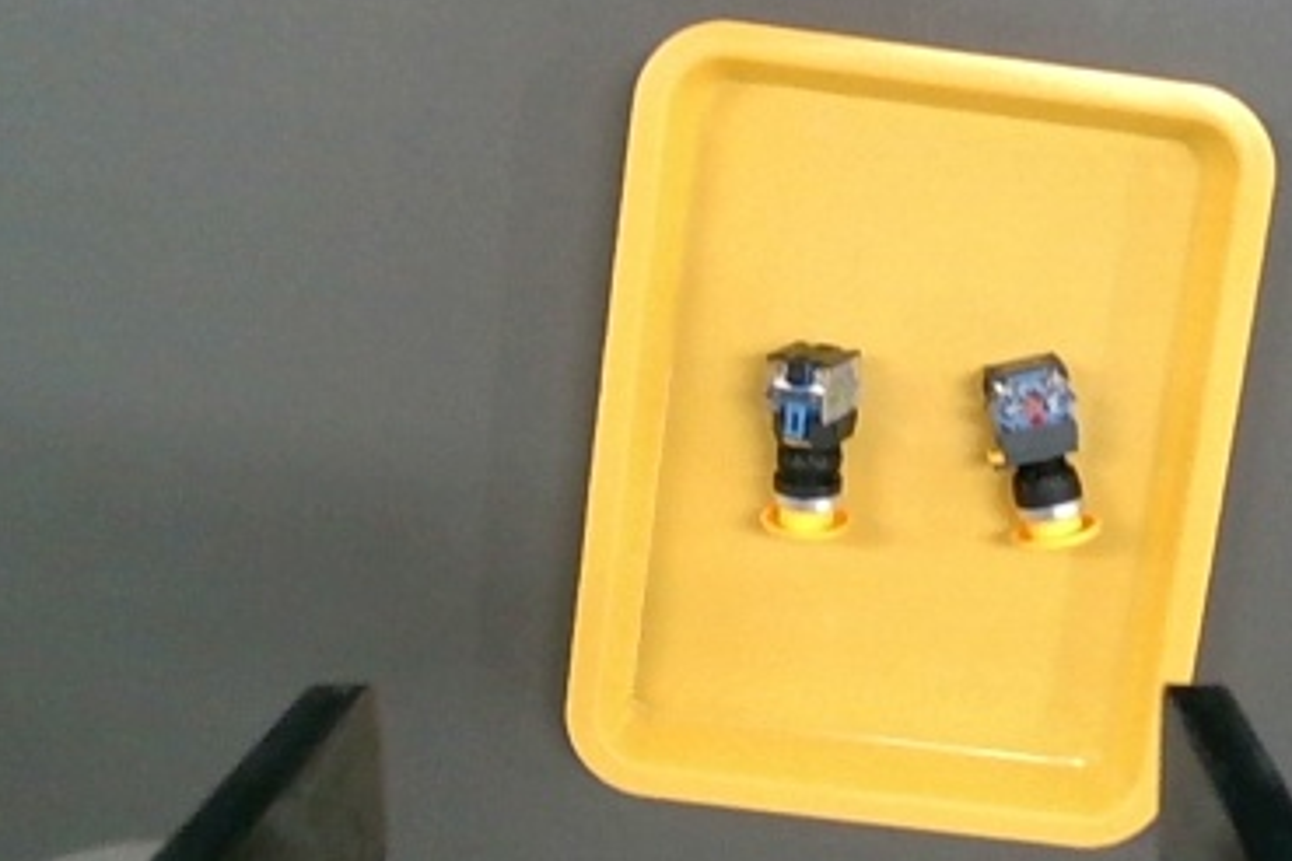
Question: Give me the width of the yellow tray, please.
Answer: 0.263 m.

